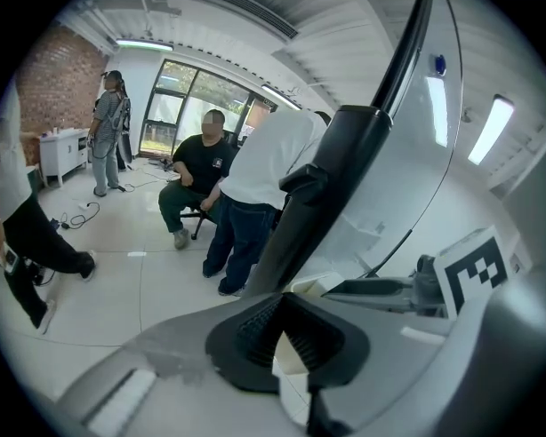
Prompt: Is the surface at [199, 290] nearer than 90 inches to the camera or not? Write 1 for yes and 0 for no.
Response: 1

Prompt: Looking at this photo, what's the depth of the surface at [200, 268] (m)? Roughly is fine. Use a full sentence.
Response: Measured from the camera, the surface at [200, 268] is 1.14 meters away.

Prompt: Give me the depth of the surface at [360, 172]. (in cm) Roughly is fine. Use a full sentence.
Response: The camera is separated from the surface at [360, 172] by 7 centimeters.

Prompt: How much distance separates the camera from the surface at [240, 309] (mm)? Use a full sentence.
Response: In camera coordinates, the surface at [240, 309] has a depth of 67 millimeters.

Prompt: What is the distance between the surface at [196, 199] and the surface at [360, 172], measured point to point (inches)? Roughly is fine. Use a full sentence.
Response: The distance of the surface at [196, 199] from the surface at [360, 172] is about 56 inches.

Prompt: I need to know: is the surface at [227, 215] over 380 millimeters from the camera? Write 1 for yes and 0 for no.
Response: 1

